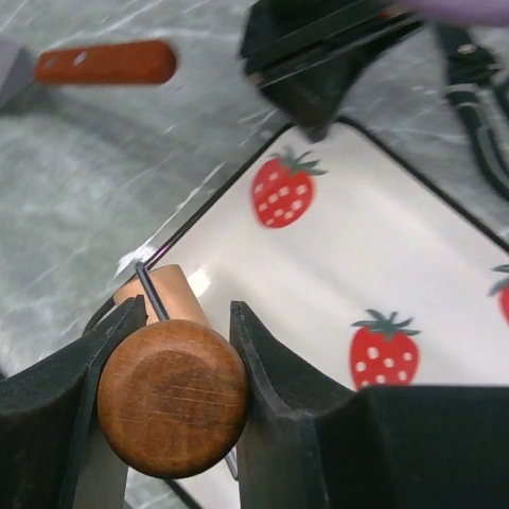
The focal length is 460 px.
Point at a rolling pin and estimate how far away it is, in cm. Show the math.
Position in the image: (174, 381)
Edge pixels: (103, 372), (245, 372)
Apparent size = 245 - 103 = 142 px
True size ≈ 2.8 cm
Depth = focal length × true size / apparent size = 460 × 2.8 / 142 = 9.1 cm
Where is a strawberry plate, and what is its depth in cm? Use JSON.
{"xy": [381, 281], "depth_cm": 31.8}
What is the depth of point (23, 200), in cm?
34.2
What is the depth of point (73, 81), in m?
0.29
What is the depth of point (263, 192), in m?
0.33
